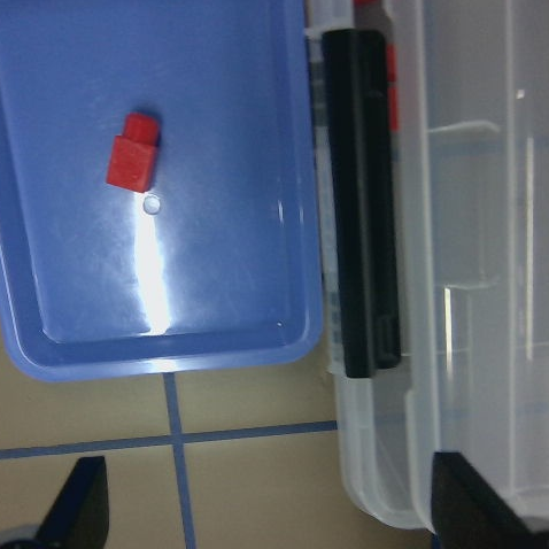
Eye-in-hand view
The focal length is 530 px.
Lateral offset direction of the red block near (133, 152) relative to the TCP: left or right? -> left
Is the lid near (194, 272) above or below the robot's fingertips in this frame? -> above
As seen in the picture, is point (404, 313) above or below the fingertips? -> above
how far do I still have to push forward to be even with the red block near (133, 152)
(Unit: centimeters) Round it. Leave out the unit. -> 26
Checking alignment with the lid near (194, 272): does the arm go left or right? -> left
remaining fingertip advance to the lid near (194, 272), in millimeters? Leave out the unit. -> 304
